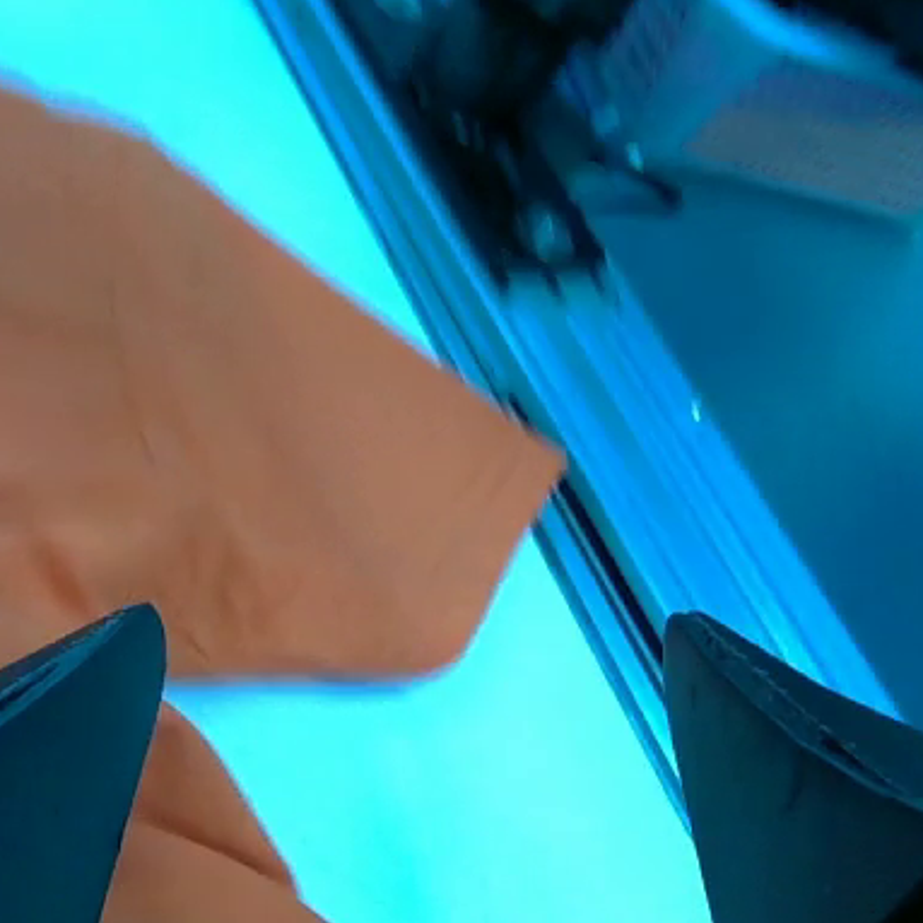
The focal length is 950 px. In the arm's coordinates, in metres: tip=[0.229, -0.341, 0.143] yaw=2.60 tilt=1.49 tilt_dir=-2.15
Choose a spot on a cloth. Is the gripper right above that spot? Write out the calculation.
Cloth: pixel (8, 389)
Going straight down, the gripper lands at: (230, 831)
Offset right in the image ≈ -0.085 m
Offset up in the image ≈ 0.123 m
Image right, in the arm's axes = (cos(yaw), sin(yaw)) = (cos(2.60), sin(2.60)) = (-0.857, 0.516)
Image up, in the arm's axes = (-sin(yaw), cos(yaw)) = (-0.516, -0.857)
Move = offset right × image right + offset up × image up = -0.085 × (-0.857, 0.516) + 0.123 × (-0.516, -0.857) = (0.009, -0.149) m
Target = tip + move = (0.229, -0.341) + (0.009, -0.149) = (0.238, -0.490) m
Distance to move = √(0.009² + (-0.149)²) = 0.149 m
Lined up (within 0.02 m)? 0.149 ≥ 0.02, so no
